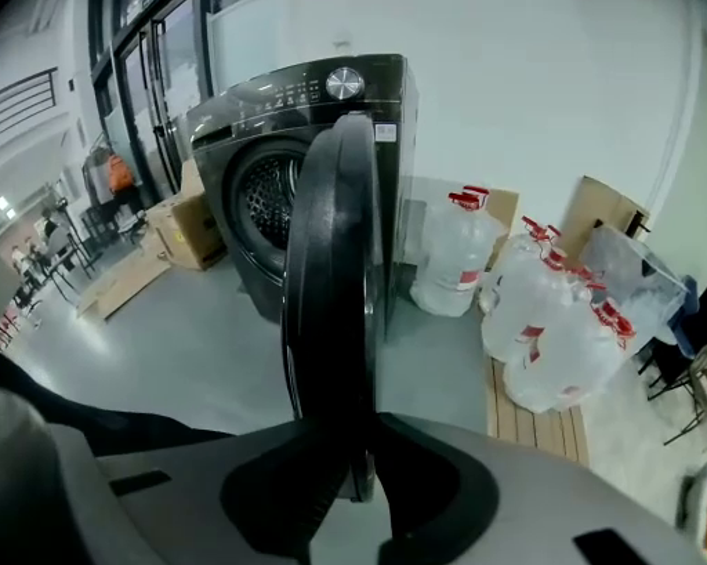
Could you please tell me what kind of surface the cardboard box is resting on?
A smooth grey floor.

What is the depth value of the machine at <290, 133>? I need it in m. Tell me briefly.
0.374 m or so.

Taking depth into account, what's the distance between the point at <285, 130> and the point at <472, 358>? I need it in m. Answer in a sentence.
That's roughly 0.902 m.

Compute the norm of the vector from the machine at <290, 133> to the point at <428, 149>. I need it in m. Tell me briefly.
Somewhere around 0.822 m.

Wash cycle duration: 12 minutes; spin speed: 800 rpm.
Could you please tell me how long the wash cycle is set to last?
The wash cycle is set to last 12 minutes.

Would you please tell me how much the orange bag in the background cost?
I'm sorry, but I can't tell what the bag cost from a photo.

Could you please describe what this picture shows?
A gripper is in front of a dark front-loading washing machine with its door open, with clear plastic jugs with red tops to the right and cardboard to the left.

